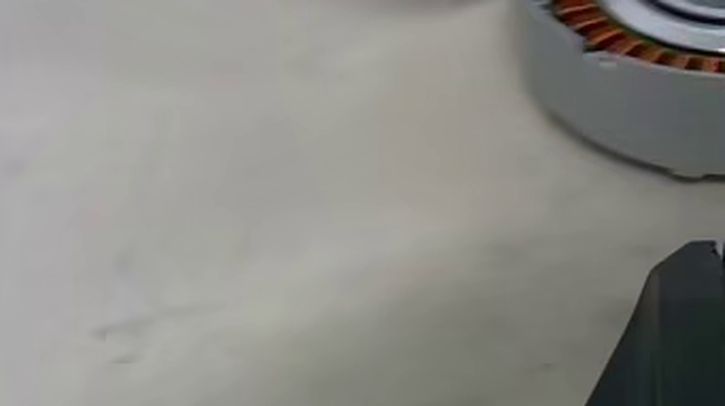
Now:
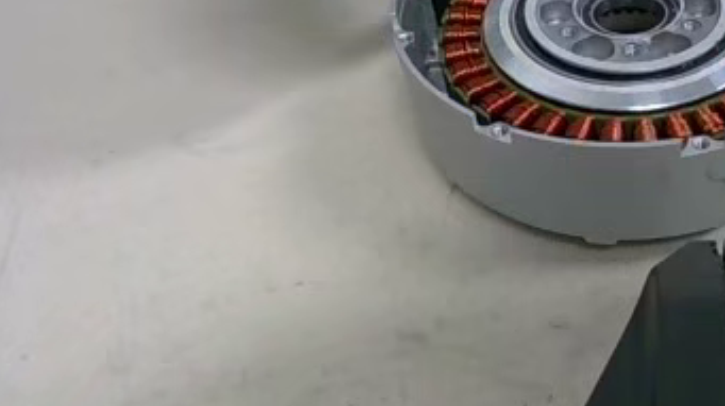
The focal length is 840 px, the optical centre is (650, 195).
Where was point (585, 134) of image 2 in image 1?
[683, 67]
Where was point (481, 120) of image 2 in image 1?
[586, 47]
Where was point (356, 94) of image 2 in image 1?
[466, 32]
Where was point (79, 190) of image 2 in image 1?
[214, 96]
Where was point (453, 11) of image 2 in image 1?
out of view
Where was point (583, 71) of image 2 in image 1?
[683, 14]
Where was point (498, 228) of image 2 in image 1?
[591, 157]
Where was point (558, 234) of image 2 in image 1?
[647, 167]
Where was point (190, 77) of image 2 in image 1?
[317, 7]
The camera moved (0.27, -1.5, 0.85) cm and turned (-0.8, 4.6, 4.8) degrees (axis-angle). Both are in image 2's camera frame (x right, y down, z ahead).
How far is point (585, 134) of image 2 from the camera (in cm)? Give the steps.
Match in image 1: (683, 67)
Lens distortion: small
Without the rotation = (683, 67) rotated by (0.8, -4.6, -4.8) degrees = (604, 55)
Disparity in y = 55 - 134 = -79 px
Pixels from centre = 55 - 195 = -140 px
Depth = (focal length * move down - pixels from centre * move ahead) / disparity = (840 * (-1.5) - (-140) * 0.85) / (-79) = (-1260 - (-119)) / (-79) = -1141 / (-79) = 14.4 cm
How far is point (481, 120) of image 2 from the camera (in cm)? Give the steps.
Match in image 1: (586, 47)
Lens distortion: small
Without the rotation = (586, 47) rotated by (0.8, -4.6, -4.8) degrees = (505, 42)
Disparity in y = 42 - 120 = -78 px
Pixels from centre = 42 - 195 = -153 px
Depth = (focal length * move down - pixels from centre * move ahead) / disparity = (840 * (-1.5) - (-153) * 0.85) / (-78) = (-1260 - (-130.05)) / (-78) = -1129.95 / (-78) = 14.5 cm
